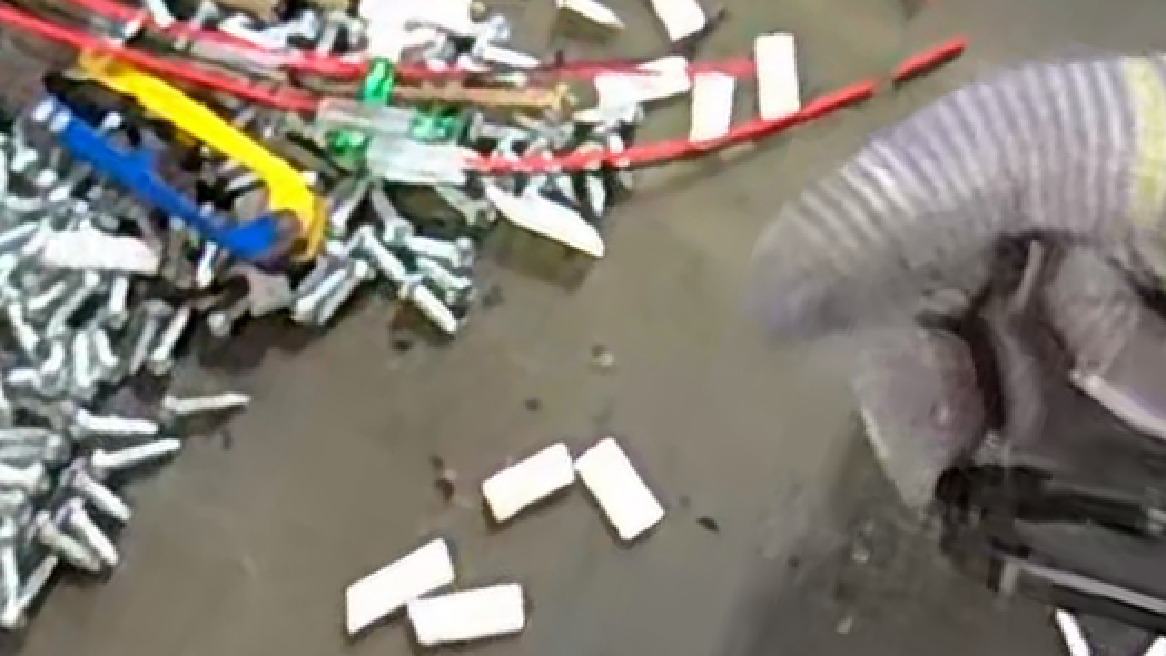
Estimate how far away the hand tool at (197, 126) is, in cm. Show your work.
Edges: (82, 48), (324, 243)
Real size across the line of sight ≈ 5.9 cm
Apparent size = √((324 - 82)² + (243 - 48)²) = 311 px
Focal length ≈ 1690 px
Distance = focal length · real size / apparent size = 1690 · 5.9 / 311 = 32.1 cm
